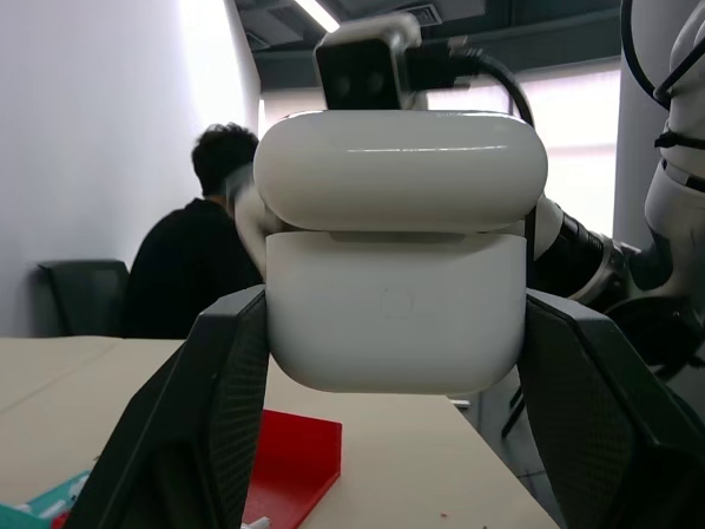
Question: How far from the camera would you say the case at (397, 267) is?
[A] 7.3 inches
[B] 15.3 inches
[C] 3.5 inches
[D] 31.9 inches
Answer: [C] 3.5 inches

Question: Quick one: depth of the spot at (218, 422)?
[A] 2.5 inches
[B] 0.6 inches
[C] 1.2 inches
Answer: [A] 2.5 inches

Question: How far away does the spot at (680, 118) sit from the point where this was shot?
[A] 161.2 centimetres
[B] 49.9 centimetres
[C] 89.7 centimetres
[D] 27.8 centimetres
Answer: [D] 27.8 centimetres

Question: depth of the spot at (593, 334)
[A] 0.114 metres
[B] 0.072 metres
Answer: [B] 0.072 metres

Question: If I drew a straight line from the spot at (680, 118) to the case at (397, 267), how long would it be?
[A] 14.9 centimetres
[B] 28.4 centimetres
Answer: [B] 28.4 centimetres

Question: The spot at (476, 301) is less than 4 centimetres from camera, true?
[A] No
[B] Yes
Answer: [A] No

